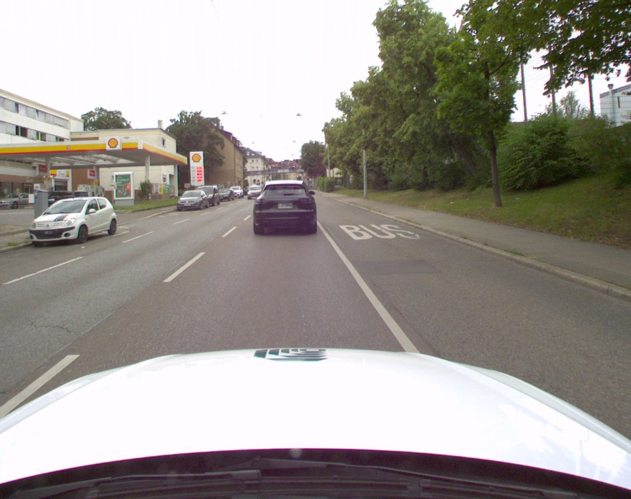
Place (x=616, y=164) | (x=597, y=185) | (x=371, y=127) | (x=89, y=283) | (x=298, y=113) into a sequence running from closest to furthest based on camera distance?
1. (x=89, y=283)
2. (x=616, y=164)
3. (x=597, y=185)
4. (x=371, y=127)
5. (x=298, y=113)

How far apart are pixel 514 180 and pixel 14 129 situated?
52.7m

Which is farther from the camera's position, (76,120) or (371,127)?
(76,120)

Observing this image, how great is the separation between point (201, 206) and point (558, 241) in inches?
994

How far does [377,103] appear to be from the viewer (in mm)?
26676

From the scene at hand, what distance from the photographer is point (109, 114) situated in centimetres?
7282

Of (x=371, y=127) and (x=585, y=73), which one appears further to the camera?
(x=371, y=127)

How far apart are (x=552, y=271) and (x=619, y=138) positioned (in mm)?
9427

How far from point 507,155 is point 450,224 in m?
6.89

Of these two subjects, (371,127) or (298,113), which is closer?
(371,127)

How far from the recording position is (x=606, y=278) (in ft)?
21.4

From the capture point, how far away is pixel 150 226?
18.5 meters

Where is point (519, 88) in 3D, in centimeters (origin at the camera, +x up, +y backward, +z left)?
(819, -2244, -1041)

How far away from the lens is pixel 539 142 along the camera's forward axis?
1820 centimetres

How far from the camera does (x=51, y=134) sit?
2122 inches

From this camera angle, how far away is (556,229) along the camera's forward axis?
1118 centimetres

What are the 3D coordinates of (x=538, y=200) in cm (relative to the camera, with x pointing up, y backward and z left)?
(172, -1561, -761)

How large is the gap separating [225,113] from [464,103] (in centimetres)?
2398

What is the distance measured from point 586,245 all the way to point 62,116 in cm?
6471

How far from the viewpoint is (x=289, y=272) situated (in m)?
7.67

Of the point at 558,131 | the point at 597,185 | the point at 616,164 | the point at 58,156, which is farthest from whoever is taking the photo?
the point at 58,156

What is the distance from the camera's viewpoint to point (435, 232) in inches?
511

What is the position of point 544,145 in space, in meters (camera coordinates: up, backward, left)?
(4.13, -17.70, -9.02)
